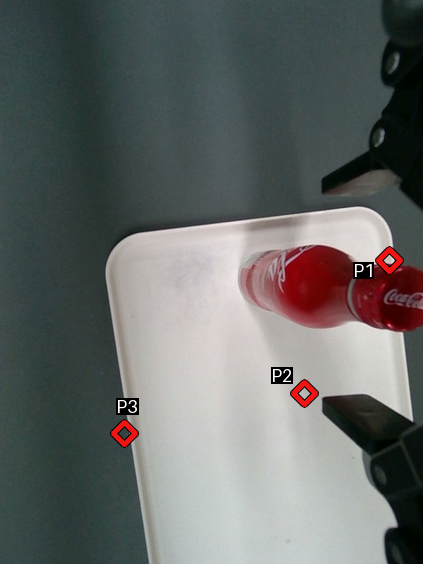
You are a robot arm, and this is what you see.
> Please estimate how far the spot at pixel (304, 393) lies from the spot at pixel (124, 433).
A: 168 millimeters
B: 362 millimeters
A
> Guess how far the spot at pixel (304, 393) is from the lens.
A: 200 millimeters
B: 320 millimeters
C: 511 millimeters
B
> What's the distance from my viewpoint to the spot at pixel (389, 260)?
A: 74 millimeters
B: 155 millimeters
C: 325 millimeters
C
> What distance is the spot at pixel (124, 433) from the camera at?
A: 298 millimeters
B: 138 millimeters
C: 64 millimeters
A
